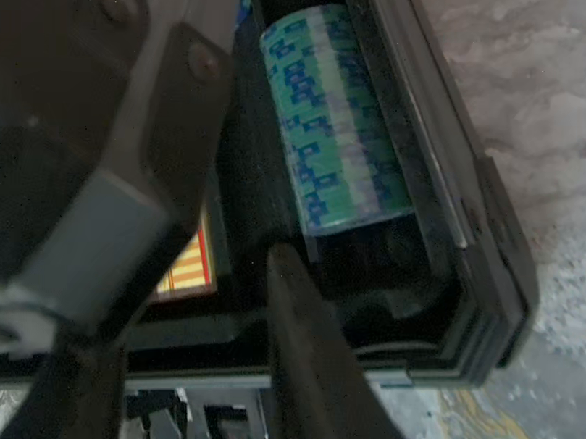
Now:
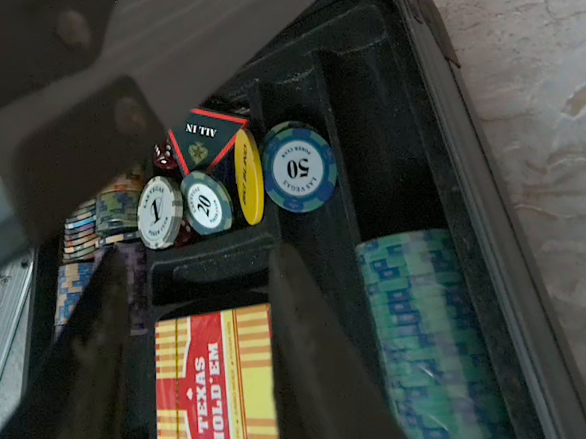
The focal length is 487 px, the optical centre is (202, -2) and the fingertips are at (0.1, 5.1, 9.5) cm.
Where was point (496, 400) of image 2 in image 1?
[384, 143]
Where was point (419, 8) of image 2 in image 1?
out of view
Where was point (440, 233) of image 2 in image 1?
[336, 8]
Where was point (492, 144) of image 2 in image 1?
out of view
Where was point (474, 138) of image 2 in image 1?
out of view
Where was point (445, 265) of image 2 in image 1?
[340, 34]
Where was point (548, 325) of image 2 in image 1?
[444, 88]
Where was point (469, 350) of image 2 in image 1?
[360, 103]
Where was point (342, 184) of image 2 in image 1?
out of view
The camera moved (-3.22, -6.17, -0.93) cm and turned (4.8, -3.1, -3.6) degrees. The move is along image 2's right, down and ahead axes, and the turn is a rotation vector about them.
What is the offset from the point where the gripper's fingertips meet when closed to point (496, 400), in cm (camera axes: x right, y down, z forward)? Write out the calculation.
Same point in image 1: (384, 143)
Lens distortion: small, but non-square pixels can throw off triangulation
Depth by eye ≈ 15.4 cm
Right of the camera ≈ 9.4 cm
Down from the camera ≈ 11.9 cm
Offset = (right, down, depth) − fingertips = (9.4, 11.9, 15.4) − (0.1, 5.1, 9.5) = (9.3, 6.8, 5.9) cm
Between the fingers? no
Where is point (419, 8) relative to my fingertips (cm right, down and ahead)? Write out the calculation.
Same point in image 1: out of view, so can't triangulate
Depth by eye ≈ 22.2 cm
Right of the camera = (x − centre x) × depth / focal length = (419 − 202) × 22.2 / 487 = 9.9 cm
Down from the camera = (y − centre y) × depth / focal length = (8 − (-2)) × 22.2 / 487 = 0.5 cm
Offset = (right, down, depth) − fingertips = (9.9, 0.5, 22.2) − (0.1, 5.1, 9.5) = (9.8, -4.6, 12.7) cm
Between the fingers? no
